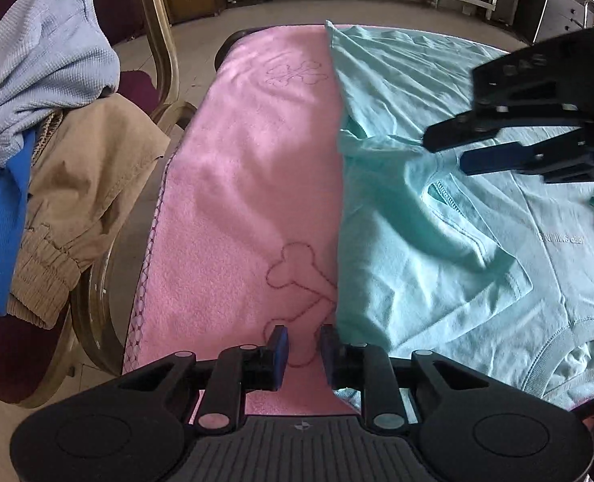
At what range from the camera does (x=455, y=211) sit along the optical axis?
18.9 centimetres

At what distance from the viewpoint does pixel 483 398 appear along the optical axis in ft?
0.188

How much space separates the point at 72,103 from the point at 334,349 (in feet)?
0.873

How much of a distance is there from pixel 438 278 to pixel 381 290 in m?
0.040

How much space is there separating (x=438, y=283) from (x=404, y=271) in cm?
2.3

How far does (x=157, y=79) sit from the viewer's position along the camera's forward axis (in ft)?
1.026

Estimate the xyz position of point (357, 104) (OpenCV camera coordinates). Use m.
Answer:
(0.053, -0.123, 0.245)

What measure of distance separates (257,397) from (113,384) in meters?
0.095

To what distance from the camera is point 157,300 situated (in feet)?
0.583

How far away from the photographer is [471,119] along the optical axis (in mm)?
120

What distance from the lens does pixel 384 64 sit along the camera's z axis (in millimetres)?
285

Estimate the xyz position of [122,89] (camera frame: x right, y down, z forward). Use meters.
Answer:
(-0.193, -0.173, 0.261)

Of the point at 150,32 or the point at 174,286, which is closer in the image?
the point at 174,286

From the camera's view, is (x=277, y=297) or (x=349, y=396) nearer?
(x=349, y=396)

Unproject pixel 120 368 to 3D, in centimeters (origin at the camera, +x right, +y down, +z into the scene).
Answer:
(-13.9, 9.6, 18.8)

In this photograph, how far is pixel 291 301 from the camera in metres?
0.171

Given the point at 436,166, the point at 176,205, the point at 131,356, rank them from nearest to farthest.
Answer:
the point at 131,356
the point at 436,166
the point at 176,205

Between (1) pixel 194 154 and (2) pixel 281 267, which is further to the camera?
(1) pixel 194 154

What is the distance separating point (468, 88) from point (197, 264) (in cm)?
33.5

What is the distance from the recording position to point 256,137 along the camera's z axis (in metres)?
0.245

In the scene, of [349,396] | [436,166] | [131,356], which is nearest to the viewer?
[349,396]

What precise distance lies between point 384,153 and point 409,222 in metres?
0.052

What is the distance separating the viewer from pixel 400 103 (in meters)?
0.251
